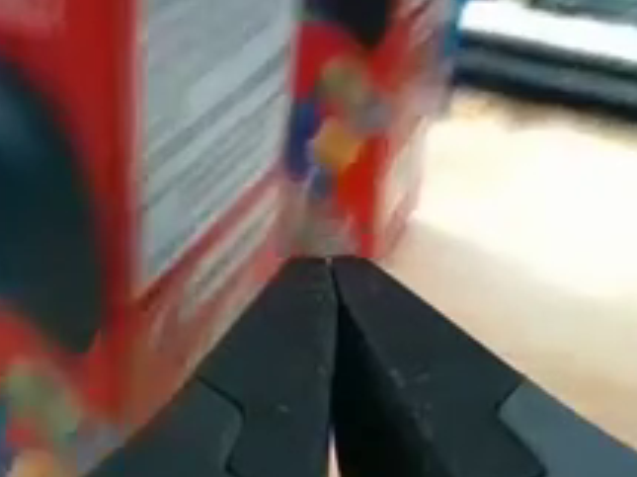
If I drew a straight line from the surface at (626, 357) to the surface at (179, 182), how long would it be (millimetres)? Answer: approx 385 millimetres
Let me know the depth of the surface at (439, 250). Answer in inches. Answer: Somewhere near 19.6 inches.
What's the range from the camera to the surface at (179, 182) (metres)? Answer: Roughly 0.090 metres.
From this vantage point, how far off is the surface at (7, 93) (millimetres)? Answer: The surface at (7, 93) sits about 81 millimetres away.
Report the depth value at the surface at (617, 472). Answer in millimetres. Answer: It's roughly 65 millimetres from the lens.
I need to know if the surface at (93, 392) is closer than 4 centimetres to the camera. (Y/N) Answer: N.
